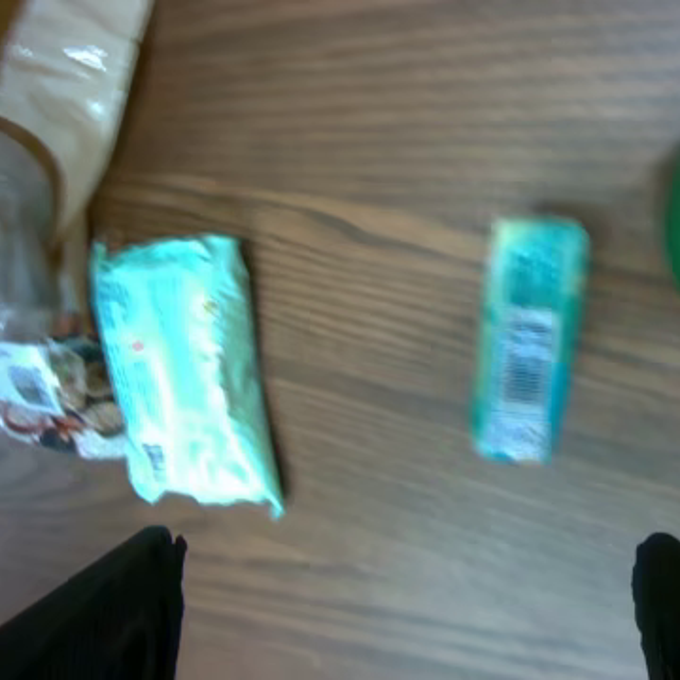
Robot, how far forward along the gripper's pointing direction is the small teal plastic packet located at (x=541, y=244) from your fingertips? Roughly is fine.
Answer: 0.10 m ahead.
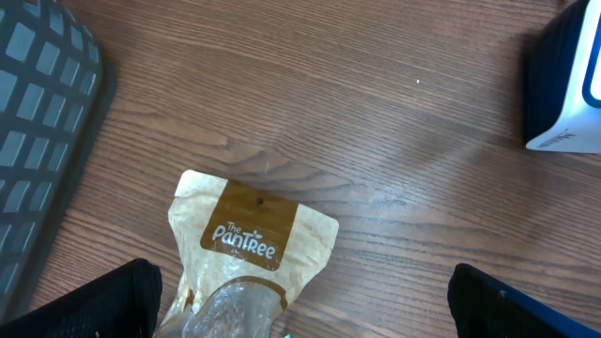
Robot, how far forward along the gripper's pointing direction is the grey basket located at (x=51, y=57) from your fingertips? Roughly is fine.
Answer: 0.17 m ahead.
